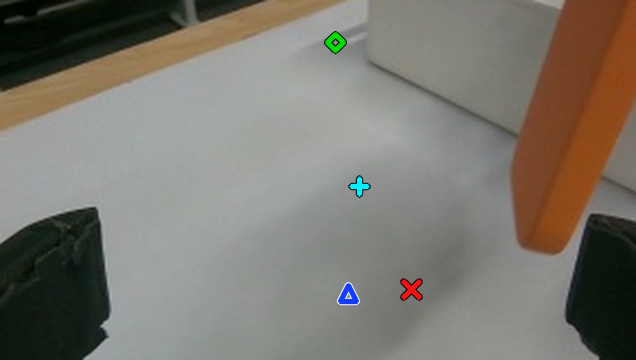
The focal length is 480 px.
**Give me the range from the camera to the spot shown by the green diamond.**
It's 45.9cm away.

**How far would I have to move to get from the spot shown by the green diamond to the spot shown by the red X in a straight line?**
~28.2cm

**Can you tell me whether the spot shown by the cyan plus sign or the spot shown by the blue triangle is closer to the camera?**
The spot shown by the blue triangle, I think.

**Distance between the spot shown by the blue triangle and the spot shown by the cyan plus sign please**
Straight line: 8.4cm.

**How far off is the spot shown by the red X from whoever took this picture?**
It's 25.2cm away.

